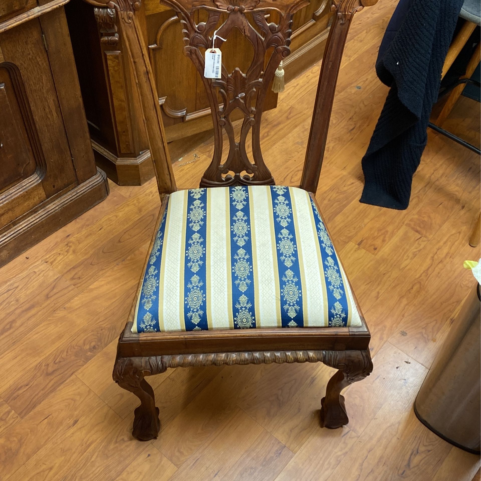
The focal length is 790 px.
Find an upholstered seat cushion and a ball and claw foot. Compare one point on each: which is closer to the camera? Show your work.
Upholstered seat cushion: pixel (243, 264), depth ~ 174.4 cm
Ball and claw foot: pixel (145, 425), depth ~ 194.5 cm
Compare the depths: 174.4 < 194.5
Closer to the camera: upholstered seat cushion
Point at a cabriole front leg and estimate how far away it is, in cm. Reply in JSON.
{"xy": [142, 391], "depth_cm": 182.0}
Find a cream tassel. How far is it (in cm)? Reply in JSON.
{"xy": [278, 79], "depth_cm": 191.9}
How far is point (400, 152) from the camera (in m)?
2.482
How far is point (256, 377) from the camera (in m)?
2.106
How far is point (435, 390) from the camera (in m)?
1.947
